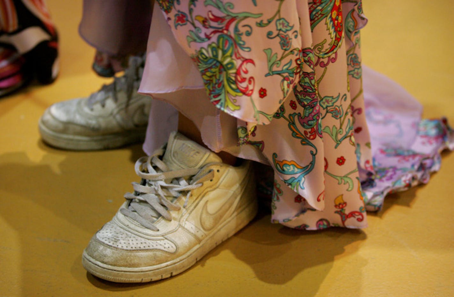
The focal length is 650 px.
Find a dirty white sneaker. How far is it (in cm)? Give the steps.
Pixel: (172, 215)
Endpoints: (93, 274), (247, 160)
Span in pixels = √((247 - 93)² + (274 - 160)²) = 192 px
True span ≈ 25.4 cm
Depth = focal length · true span / span in pixels = 650 · 25.4 / 192 = 86.0 cm
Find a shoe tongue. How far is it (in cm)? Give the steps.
Pixel: (186, 153)
Endpoints: (165, 149), (221, 160)
Span in pixels = √((221 - 165)² + (160 - 149)²) = 57 px
True span ≈ 7.7 cm
Depth = focal length · true span / span in pixels = 650 · 7.7 / 57 = 87.8 cm
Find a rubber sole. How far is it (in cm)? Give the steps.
Pixel: (177, 262)
Endpoints: (98, 277), (256, 213)
Span in pixels = √((256 - 98)² + (277 - 213)²) = 170 px
True span ≈ 22.3 cm
Depth = focal length · true span / span in pixels = 650 · 22.3 / 170 = 85.3 cm
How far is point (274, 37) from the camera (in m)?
0.756
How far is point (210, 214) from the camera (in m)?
0.890
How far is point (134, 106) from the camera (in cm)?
111.7
